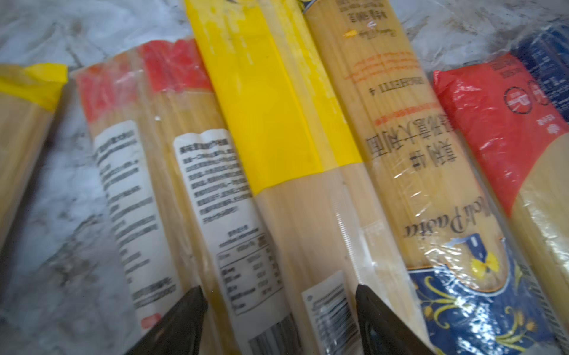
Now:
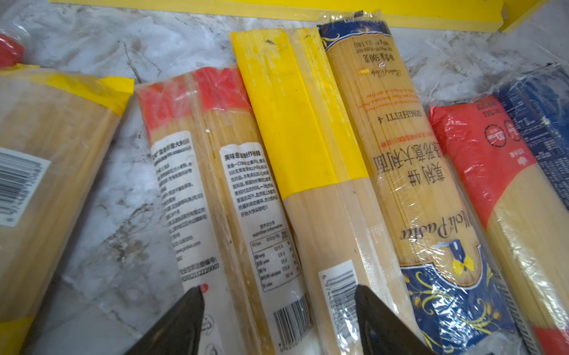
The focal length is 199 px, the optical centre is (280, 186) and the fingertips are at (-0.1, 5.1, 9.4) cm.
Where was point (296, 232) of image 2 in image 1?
[274, 238]
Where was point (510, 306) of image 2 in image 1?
[544, 309]
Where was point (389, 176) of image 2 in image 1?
[387, 160]
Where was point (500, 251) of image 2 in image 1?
[529, 242]
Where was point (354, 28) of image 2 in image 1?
out of view
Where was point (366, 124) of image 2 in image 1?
[355, 99]
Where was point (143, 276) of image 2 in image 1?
[93, 302]
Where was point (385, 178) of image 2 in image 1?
[381, 163]
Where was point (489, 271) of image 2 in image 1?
[517, 270]
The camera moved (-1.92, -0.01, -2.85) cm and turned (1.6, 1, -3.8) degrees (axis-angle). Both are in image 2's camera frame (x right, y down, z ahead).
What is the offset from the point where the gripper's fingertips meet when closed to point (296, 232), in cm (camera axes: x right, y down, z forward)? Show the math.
Match in image 1: (274, 238)
Lens distortion: small
With the camera's turn undone = (274, 238) rotated by (-1.6, -1, 3.8) degrees = (267, 243)
Disparity in x = 267 - 296 = -29 px
Pixels from centre = 267 - 280 = -13 px
Depth = (focal length * move right - pixels from centre * move ahead) / disparity = (199 * (-1.92) - (-13) * (-2.85)) / (-29) = (-382.08 - 37.05) / (-29) = -419.13 / (-29) = 14.5 cm
Right of the camera ≈ 1.2 cm
Down from the camera ≈ 3.1 cm
Offset = (right, down, depth) - fingertips = (1.2, 3.1, 14.5) - (-0.1, 5.1, 9.4) = (1.3, -2.0, 5.1) cm
Would closing now pinch that exact spot? no
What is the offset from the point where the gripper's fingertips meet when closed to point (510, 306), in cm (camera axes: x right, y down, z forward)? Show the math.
Match in image 1: (544, 309)
Lens distortion: small
With the camera's turn undone = (544, 309) rotated by (-1.6, -1, 3.8) degrees = (531, 331)
Disparity in y = 331 - 306 = 25 px
Pixels from centre = 331 - 186 = 145 px
Depth = (focal length * move down - pixels from centre * move ahead) / disparity = (199 * (-0.01) - 145 * (-2.85)) / 25 = (-1.99 - (-413.25)) / 25 = 411.26 / 25 = 16.5 cm
Right of the camera ≈ 19.2 cm
Down from the camera ≈ 9.3 cm
Offset = (right, down, depth) - fingertips = (19.2, 9.3, 16.5) - (-0.1, 5.1, 9.4) = (19.3, 4.2, 7.1) cm
Would closing now pinch that exact spot? no
